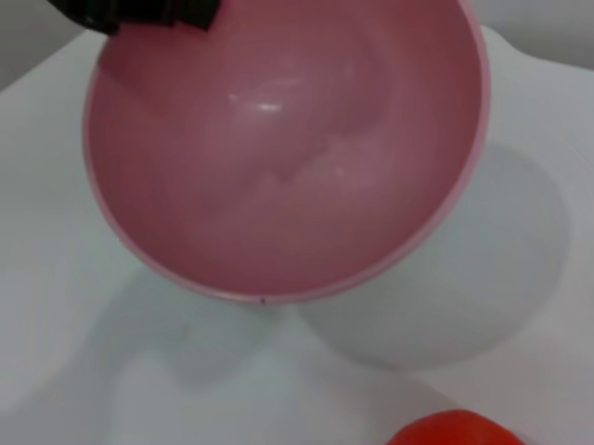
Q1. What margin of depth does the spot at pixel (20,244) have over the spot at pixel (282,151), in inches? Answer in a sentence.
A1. Seen from the camera, the spot at pixel (20,244) lies further off than the spot at pixel (282,151) by about 3.9 inches.

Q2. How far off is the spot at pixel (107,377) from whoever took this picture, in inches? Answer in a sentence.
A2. In camera coordinates, the spot at pixel (107,377) has a depth of 12.4 inches.

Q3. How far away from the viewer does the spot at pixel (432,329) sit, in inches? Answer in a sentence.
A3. In camera coordinates, the spot at pixel (432,329) has a depth of 11.1 inches.

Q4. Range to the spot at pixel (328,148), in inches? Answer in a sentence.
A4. In camera coordinates, the spot at pixel (328,148) has a depth of 12.0 inches.

